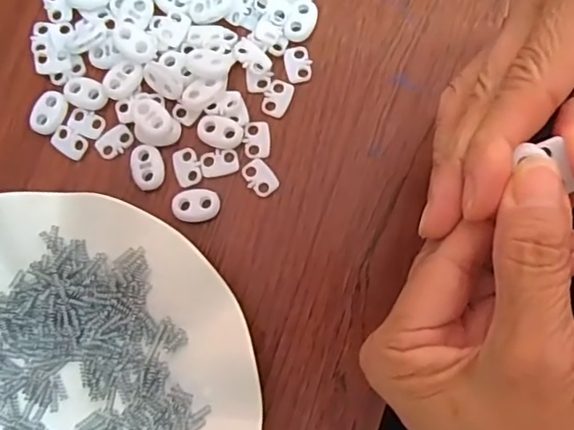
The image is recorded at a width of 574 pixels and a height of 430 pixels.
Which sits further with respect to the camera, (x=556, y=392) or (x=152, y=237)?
(x=152, y=237)

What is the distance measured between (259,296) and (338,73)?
0.119 meters

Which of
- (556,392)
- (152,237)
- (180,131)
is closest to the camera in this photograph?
(556,392)

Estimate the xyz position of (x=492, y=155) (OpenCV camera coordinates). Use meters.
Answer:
(0.063, -0.018, 0.168)

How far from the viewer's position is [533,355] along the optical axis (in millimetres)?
145

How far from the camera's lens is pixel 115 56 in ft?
0.907

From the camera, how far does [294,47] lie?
279 millimetres

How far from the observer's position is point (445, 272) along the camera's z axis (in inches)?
7.12

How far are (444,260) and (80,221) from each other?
16.2 centimetres

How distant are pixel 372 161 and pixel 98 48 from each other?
150 mm

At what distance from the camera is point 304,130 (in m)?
0.273

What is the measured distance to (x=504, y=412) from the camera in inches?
5.92

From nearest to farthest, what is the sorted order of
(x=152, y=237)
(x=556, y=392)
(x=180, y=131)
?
(x=556, y=392), (x=152, y=237), (x=180, y=131)

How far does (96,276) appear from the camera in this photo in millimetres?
250

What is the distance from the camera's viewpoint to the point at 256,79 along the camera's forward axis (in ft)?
0.906

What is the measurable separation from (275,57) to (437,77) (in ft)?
0.267

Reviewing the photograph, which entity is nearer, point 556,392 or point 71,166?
point 556,392

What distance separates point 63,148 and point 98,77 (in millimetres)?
41

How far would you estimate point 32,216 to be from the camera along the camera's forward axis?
0.253 metres

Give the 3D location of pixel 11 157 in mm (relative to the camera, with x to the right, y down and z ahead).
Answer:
(-138, -29, 275)

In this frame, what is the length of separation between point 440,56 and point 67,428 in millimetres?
251

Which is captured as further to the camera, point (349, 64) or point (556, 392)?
point (349, 64)

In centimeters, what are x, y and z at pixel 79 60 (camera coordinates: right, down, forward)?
(-10.7, -8.0, 28.4)
